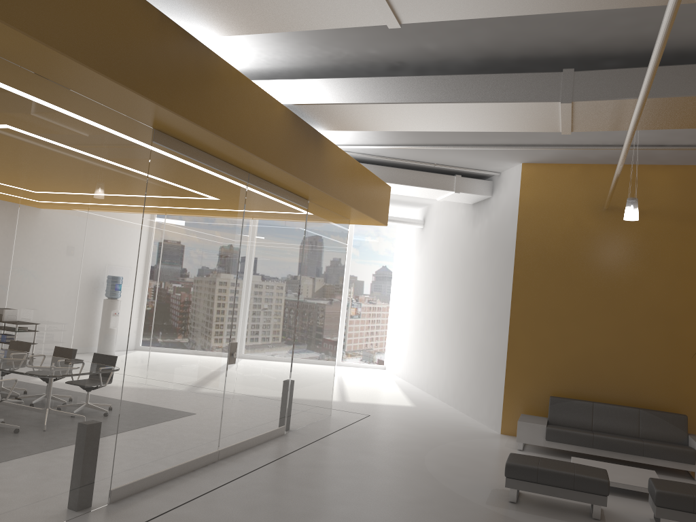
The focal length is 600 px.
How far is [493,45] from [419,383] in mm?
9961

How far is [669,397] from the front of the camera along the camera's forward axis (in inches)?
357

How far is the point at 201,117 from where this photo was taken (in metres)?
5.18

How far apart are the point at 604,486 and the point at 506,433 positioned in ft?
12.8

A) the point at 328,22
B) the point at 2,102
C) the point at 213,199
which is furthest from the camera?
the point at 213,199

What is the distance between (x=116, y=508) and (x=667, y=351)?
26.0 feet

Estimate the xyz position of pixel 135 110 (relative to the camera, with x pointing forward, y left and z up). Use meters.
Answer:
(4.86, 1.71, 1.21)

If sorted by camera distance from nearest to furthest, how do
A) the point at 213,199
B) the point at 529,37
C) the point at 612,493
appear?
the point at 529,37 < the point at 213,199 < the point at 612,493

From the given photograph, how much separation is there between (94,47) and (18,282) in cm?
168

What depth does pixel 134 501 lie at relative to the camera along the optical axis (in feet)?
17.3

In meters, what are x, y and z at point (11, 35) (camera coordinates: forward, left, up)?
(3.54, 1.98, 1.32)

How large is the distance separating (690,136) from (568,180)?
85.1 inches

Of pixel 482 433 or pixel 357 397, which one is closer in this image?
pixel 482 433

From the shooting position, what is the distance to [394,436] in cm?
893

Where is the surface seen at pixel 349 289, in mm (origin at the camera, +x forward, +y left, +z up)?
(17715, -50, -829)

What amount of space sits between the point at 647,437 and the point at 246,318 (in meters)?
6.00

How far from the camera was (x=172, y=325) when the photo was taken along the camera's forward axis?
5.84 m

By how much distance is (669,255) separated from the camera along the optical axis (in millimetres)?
9242

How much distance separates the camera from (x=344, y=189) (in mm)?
8480

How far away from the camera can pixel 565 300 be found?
9.69 m

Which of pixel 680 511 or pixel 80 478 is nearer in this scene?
pixel 80 478

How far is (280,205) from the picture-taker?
306 inches

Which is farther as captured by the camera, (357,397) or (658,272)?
(357,397)
